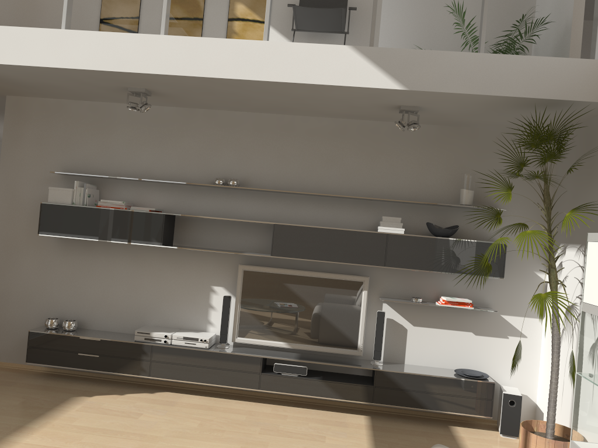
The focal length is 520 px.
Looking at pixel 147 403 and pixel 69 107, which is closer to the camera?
pixel 147 403

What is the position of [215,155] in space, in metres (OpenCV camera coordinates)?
(-0.81, -0.66, 5.00)

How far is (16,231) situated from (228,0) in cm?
309

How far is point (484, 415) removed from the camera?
175 inches

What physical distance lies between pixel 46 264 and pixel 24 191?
0.76m

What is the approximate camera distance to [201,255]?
16.4 ft

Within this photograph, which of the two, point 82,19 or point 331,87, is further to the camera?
point 82,19

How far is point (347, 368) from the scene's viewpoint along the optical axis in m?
4.85

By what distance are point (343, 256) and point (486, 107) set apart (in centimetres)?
169

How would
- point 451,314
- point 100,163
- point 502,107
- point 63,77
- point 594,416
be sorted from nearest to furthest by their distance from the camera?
point 594,416
point 502,107
point 63,77
point 451,314
point 100,163

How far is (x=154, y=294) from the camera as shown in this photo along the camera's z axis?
16.5ft

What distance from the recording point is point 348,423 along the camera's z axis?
4.43 metres

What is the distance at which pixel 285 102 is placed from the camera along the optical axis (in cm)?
446

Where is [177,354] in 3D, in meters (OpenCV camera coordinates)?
(-1.10, 1.19, 4.69)

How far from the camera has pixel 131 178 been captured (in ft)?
16.0

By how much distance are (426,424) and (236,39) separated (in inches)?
142

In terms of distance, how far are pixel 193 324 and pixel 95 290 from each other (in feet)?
3.38

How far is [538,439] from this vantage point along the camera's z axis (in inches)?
144

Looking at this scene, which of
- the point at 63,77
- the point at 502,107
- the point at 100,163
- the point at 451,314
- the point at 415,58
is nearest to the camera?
the point at 415,58

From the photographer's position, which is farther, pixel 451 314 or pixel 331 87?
pixel 451 314

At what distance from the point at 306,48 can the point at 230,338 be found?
8.99ft

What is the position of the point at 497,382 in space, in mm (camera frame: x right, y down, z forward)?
(1811, 1454, 4731)

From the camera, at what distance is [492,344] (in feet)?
15.6
